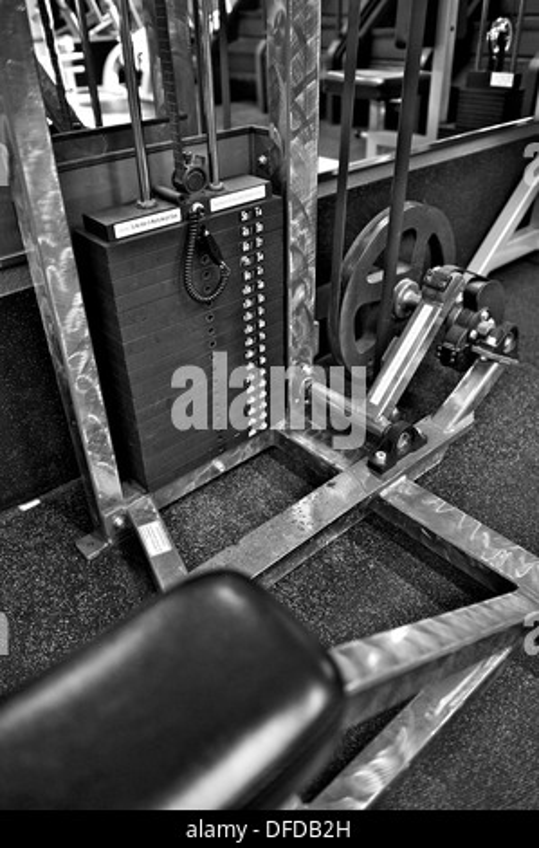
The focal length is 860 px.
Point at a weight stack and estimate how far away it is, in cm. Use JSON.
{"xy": [182, 334], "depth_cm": 134.4}
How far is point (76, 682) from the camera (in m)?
0.83
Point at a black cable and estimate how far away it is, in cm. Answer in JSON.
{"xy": [190, 260], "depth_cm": 127.6}
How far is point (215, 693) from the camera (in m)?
0.81
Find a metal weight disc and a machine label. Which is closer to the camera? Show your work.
Metal weight disc: pixel (370, 273), depth ~ 158.9 cm
Machine label: pixel (146, 222), depth ~ 121.7 cm
Compare the depths: 121.7 < 158.9
Answer: machine label
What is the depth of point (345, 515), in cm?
141.2
